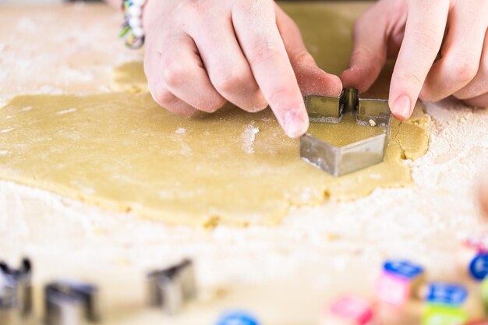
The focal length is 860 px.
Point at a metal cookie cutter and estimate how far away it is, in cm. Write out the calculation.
Location: (352, 150)
Endpoints: (309, 162), (387, 100)
Size in pixels = √((387 − 309)² + (162 − 100)²) = 100 px
Real size ≈ 4.8 cm
Distance from the camera = focal length × real size ÷ size in pixels = 860 × 4.8 ÷ 100 = 41.3 cm
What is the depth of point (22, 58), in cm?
58.4
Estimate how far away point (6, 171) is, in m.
0.42
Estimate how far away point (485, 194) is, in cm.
35.4
